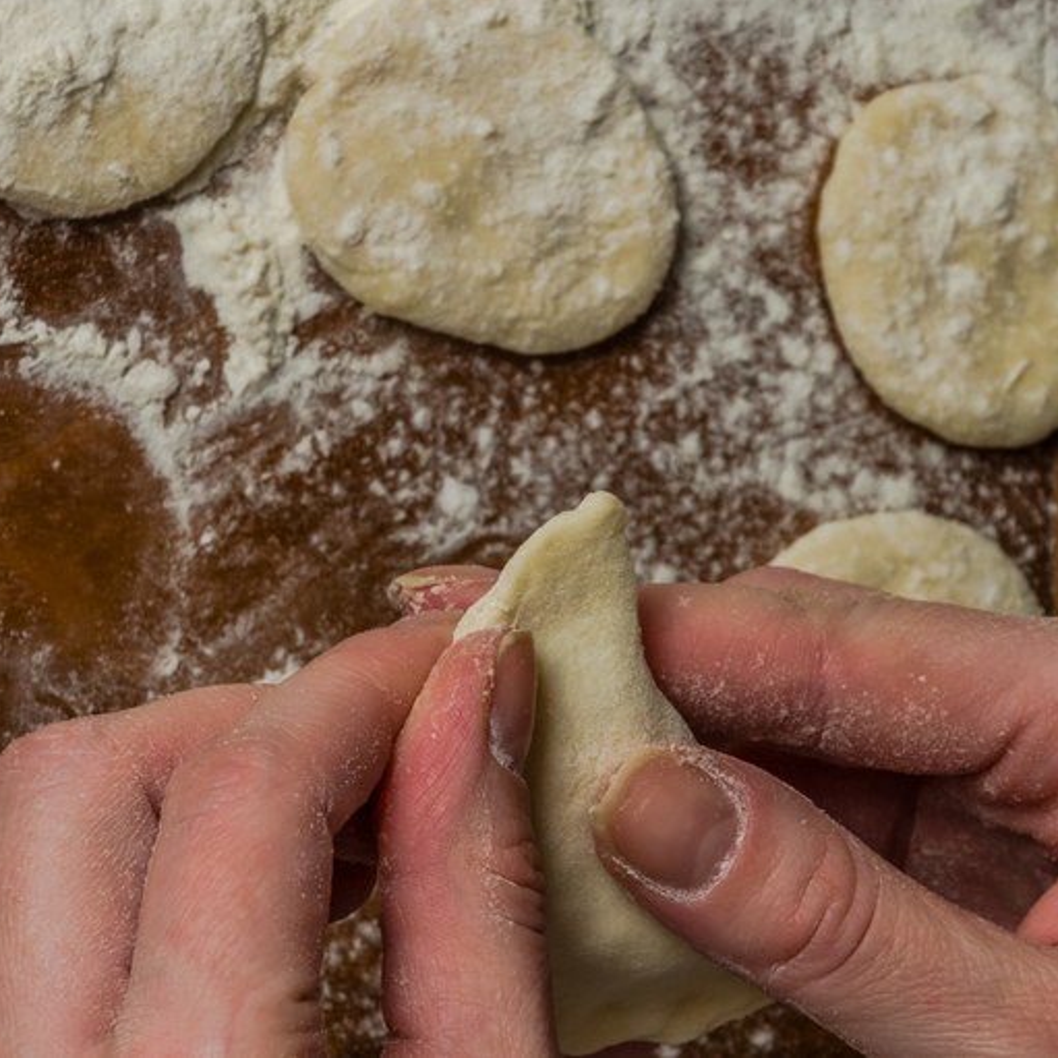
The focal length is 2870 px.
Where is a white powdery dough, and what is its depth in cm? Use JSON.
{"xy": [483, 168], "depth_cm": 45.8}
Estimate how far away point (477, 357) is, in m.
0.465
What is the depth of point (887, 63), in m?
0.468
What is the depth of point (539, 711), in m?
0.355
